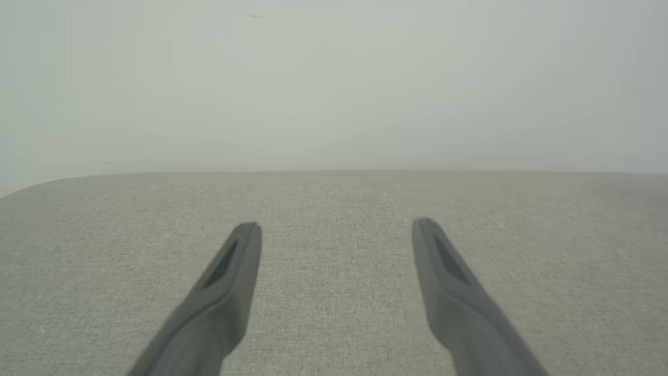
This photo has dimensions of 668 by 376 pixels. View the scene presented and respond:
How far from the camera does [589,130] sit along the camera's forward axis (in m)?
0.656

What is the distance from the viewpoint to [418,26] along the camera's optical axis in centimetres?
57.7

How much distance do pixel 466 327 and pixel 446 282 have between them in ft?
0.035

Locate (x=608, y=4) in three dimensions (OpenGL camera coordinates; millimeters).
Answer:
(418, 282, -562)

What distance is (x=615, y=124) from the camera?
0.651m

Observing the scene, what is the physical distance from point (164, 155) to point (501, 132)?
583mm

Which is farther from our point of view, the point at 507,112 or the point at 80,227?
the point at 507,112

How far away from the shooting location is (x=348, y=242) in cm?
33.3

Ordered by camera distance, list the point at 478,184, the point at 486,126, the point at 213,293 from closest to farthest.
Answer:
1. the point at 213,293
2. the point at 478,184
3. the point at 486,126

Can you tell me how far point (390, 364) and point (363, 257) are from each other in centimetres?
10.2

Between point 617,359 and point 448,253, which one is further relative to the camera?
point 617,359

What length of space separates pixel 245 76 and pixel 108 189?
0.268 metres

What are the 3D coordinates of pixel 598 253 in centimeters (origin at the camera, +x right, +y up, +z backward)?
(22.9, -5.6, -31.5)

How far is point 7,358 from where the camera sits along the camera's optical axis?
236mm

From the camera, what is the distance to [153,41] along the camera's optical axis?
58.5cm

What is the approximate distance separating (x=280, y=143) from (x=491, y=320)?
2.005 feet

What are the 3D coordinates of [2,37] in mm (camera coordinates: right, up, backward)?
(-492, 223, -583)

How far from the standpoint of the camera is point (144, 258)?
1.050ft

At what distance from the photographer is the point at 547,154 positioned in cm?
67.7

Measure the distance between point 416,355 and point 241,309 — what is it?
0.180 meters

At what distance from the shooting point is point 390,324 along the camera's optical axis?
0.253 metres

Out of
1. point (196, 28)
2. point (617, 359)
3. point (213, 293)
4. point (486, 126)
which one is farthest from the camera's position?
point (486, 126)

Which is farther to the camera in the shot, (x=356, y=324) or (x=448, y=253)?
(x=356, y=324)
